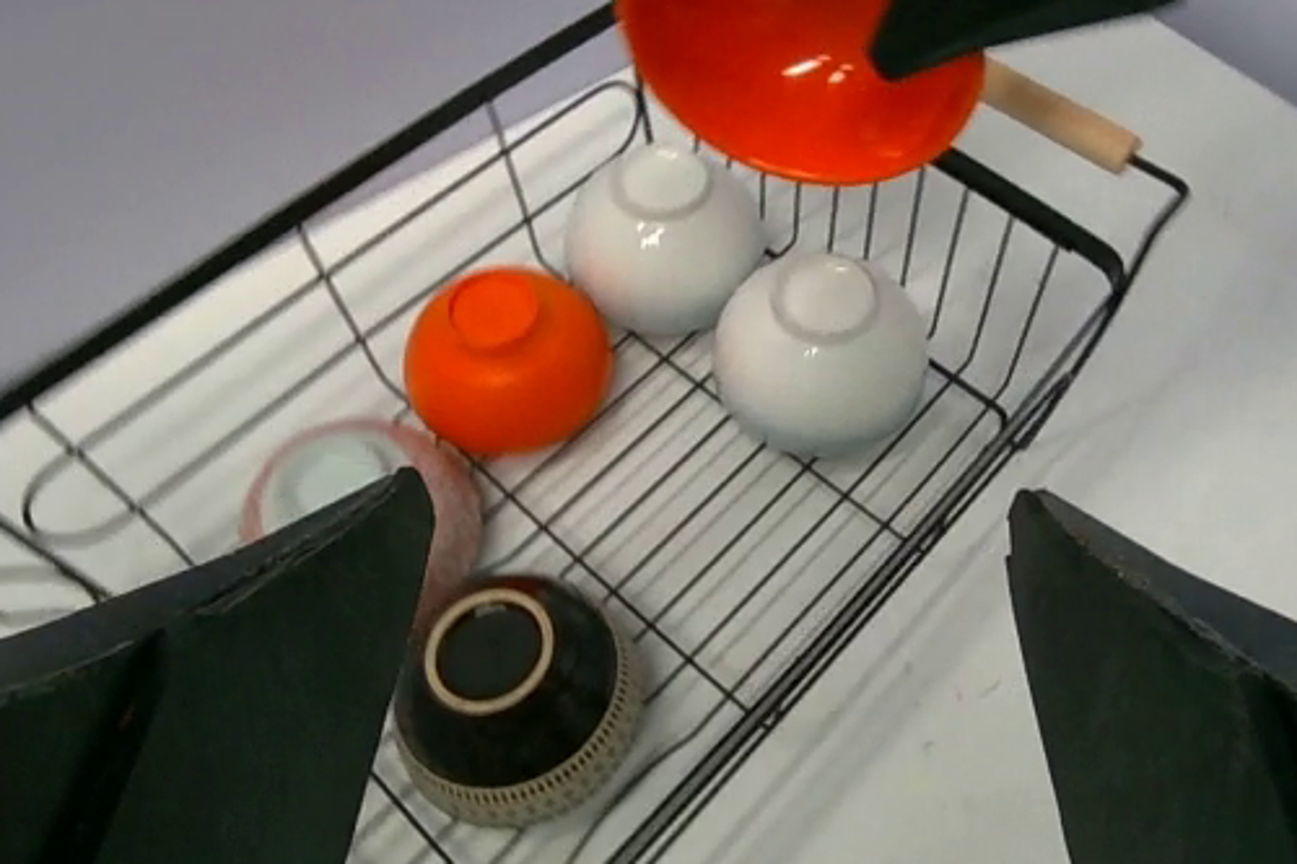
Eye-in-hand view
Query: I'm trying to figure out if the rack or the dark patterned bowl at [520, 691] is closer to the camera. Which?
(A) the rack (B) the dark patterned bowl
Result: (B)
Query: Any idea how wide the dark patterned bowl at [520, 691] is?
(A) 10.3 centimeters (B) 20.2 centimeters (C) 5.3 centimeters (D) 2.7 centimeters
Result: (A)
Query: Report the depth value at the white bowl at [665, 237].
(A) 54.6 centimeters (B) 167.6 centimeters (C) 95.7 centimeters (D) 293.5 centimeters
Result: (A)
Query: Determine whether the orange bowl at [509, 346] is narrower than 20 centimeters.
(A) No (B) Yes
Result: (B)
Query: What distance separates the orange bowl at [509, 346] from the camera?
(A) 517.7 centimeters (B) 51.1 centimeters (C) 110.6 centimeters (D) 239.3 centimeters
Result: (B)
